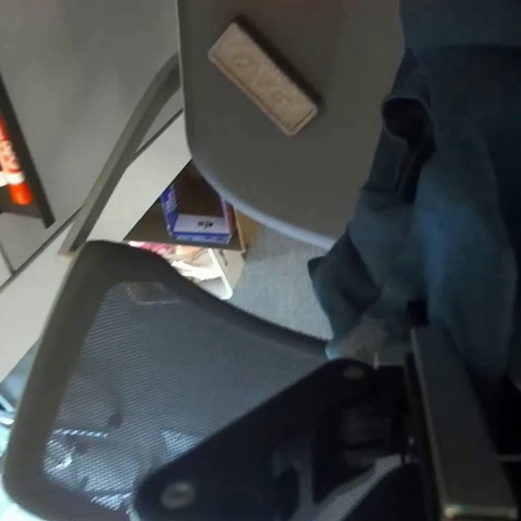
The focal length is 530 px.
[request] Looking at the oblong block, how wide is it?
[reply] about 0.060 m
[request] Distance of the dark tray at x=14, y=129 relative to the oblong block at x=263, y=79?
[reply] about 0.255 m
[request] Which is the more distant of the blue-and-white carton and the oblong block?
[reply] the blue-and-white carton
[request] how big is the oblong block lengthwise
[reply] about 0.129 m
